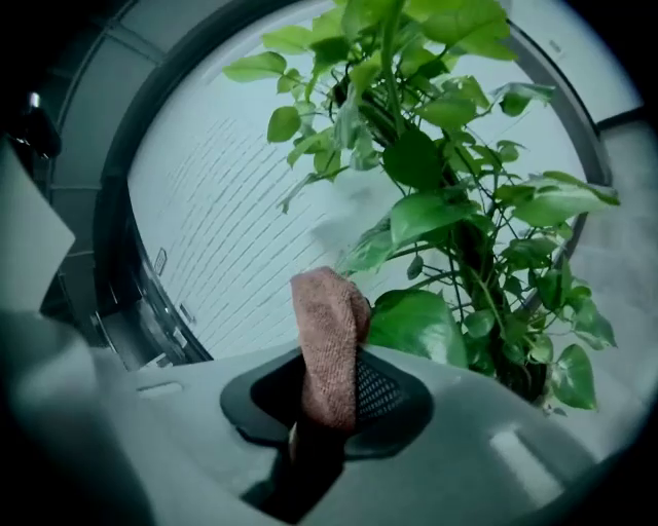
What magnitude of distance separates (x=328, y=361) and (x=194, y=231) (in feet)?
3.418

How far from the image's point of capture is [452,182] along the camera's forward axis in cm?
23.2

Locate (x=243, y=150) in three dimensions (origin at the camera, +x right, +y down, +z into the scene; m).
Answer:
(-0.427, -0.553, 0.610)

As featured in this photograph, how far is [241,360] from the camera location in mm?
63

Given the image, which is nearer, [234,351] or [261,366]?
[261,366]

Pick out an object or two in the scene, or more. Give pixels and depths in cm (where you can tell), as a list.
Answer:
- leaf (415, 323)
- cloth (329, 344): 8.1 cm

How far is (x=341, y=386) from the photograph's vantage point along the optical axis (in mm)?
72

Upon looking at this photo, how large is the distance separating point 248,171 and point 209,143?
39.7 centimetres

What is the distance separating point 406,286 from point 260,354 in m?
0.662

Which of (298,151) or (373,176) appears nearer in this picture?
(298,151)

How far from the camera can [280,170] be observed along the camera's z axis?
60.5 centimetres

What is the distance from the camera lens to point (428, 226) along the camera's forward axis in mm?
112

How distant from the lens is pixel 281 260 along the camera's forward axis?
2.220ft

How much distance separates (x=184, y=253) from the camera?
764mm

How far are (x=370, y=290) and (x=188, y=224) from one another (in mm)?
1075

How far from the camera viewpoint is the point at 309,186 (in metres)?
0.601

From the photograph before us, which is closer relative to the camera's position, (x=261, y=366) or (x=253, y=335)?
(x=261, y=366)

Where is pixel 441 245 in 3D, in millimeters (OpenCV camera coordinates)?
(221, -35, 269)
